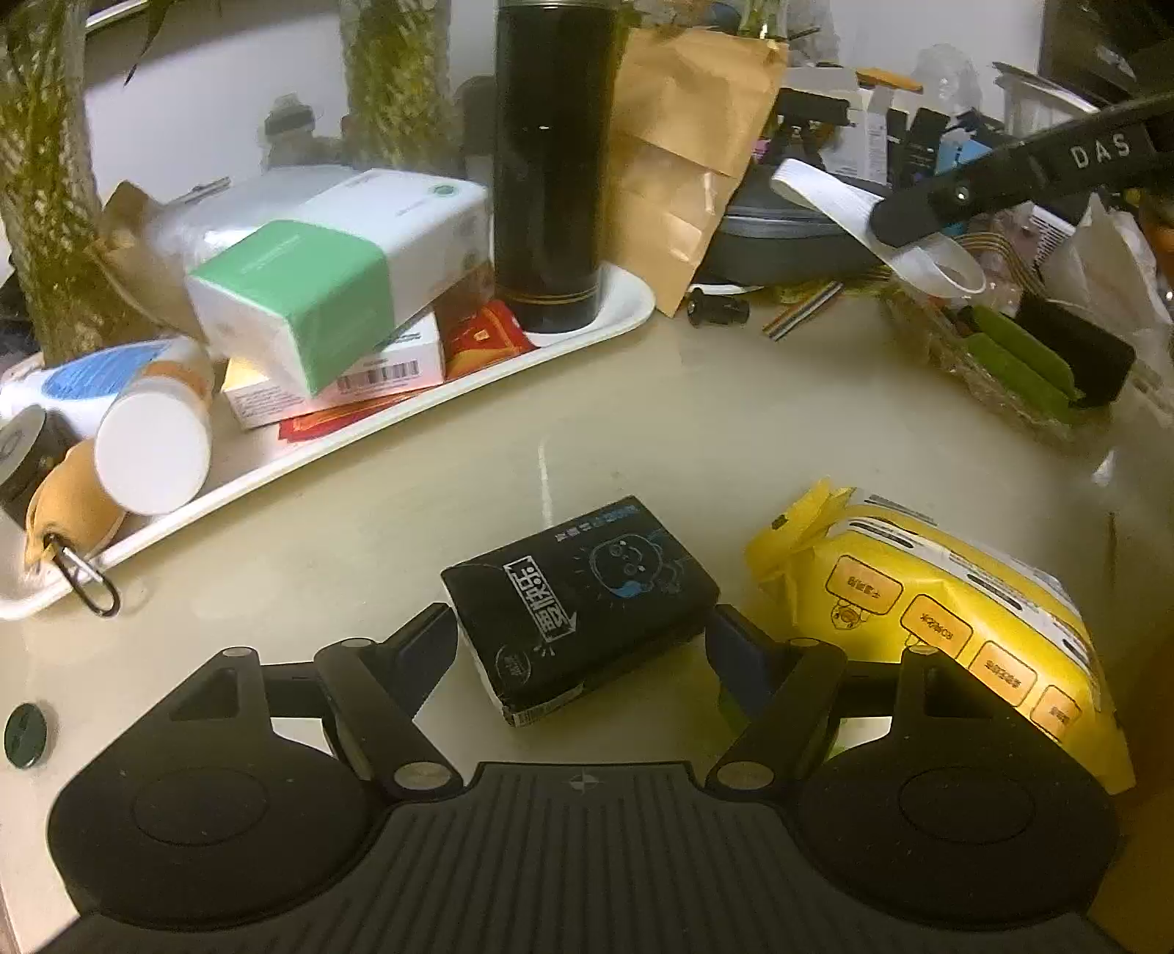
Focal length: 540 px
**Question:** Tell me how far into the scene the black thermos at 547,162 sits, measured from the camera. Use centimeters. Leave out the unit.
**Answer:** 23.6

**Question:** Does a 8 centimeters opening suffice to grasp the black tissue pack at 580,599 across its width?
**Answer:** Yes

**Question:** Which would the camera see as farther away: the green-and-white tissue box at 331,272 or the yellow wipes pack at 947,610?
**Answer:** green-and-white tissue box

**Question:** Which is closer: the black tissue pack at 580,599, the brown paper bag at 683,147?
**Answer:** black tissue pack

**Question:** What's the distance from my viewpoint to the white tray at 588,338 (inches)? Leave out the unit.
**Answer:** 10.7

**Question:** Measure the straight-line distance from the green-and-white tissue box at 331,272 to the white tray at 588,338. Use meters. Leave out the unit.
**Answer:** 0.134

